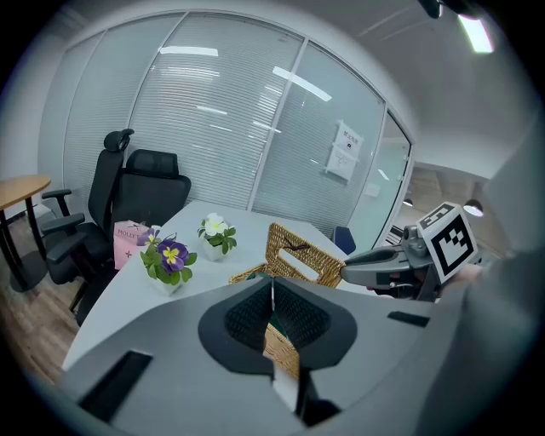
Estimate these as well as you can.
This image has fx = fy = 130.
Between the point at (195,171) and the lid seen at (300,253), the one lying at greater depth is the point at (195,171).
The distance between the lens and the point at (225,277) is 343 mm.
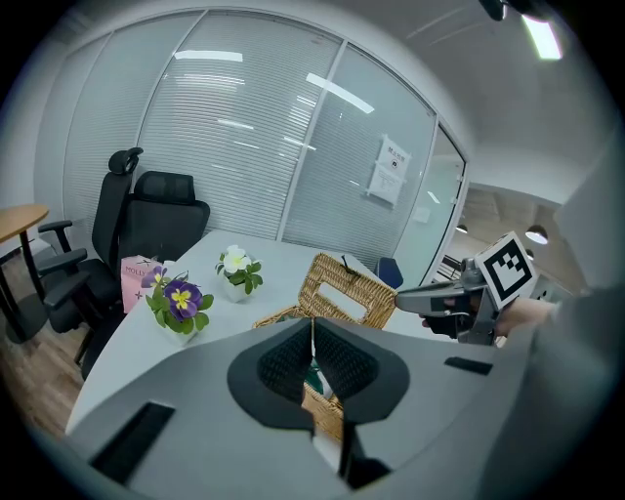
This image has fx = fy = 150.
Between the lid seen at (349,292) and the point at (394,150), the one lying at greater depth is the point at (394,150).
The distance between the lens and the point at (305,174) is 874 mm.
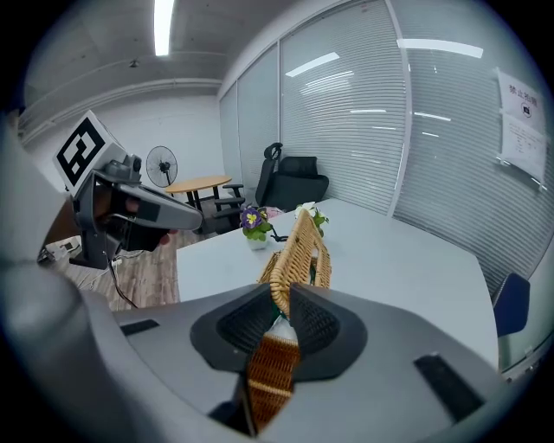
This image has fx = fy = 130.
Between the lid seen at (303,247) and the point at (207,306), the one lying at greater depth is the lid seen at (303,247).
The distance between the lens and the point at (352,256) is 388 mm.
